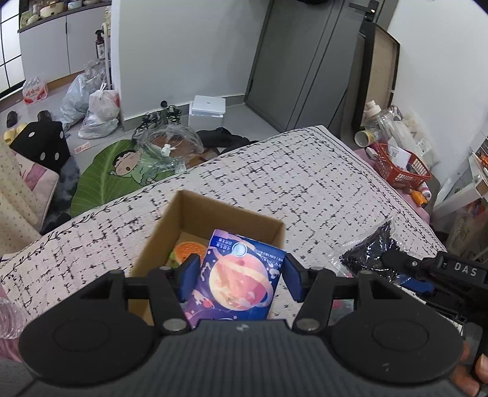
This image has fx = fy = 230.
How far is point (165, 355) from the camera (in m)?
0.046
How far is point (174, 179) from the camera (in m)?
0.416
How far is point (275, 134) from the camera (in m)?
1.433
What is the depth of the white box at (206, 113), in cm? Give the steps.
Physical span ≈ 20.0 cm
Edges: (188, 112), (224, 115)
Span in the image = √((224 - 188)² + (115 - 112)²) = 36 px
Distance from the camera = focal length × physical span / span in the image = 230 × 20.0 / 36 = 127.8 cm
